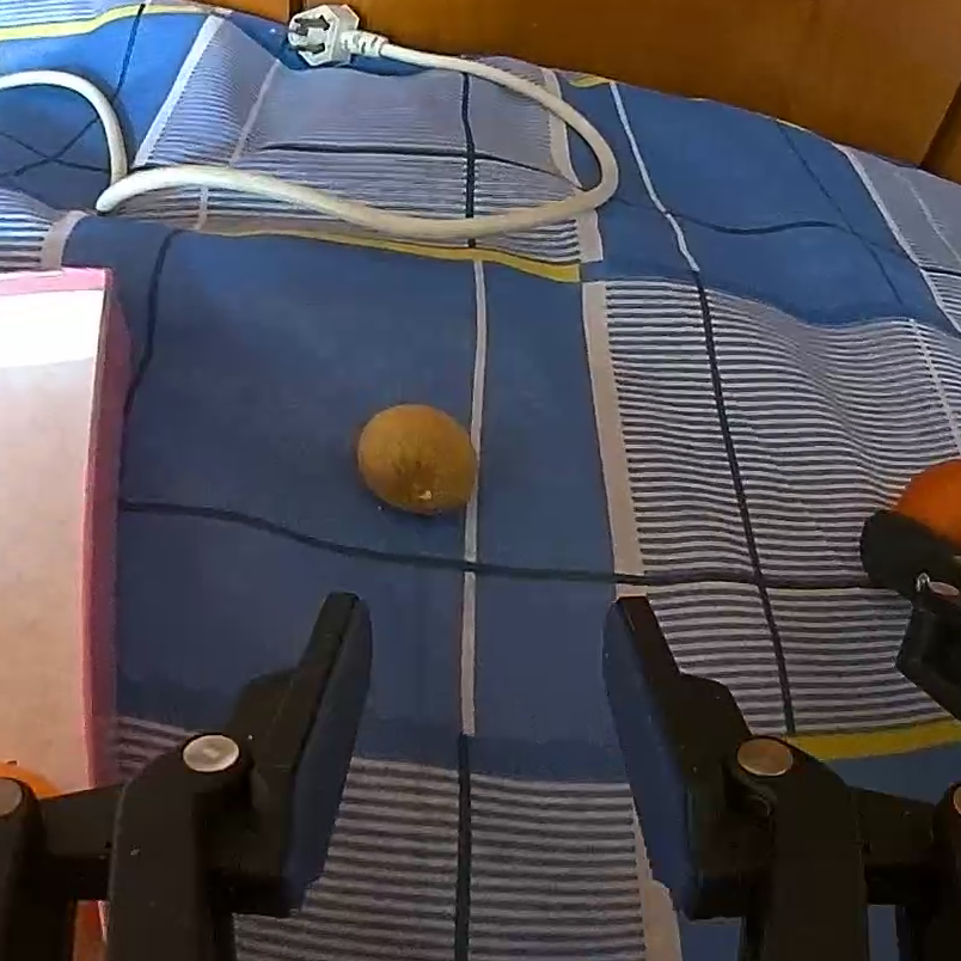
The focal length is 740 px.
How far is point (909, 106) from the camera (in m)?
0.359
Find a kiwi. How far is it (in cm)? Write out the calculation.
Position in the image: (416, 458)
Edges: (355, 460), (476, 460)
Apparent size = 476 − 355 = 121 px
True size ≈ 2.9 cm
Distance from the camera = focal length × true size / apparent size = 740 × 2.9 / 121 = 17.7 cm
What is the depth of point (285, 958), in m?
0.108
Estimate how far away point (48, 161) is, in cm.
24.0
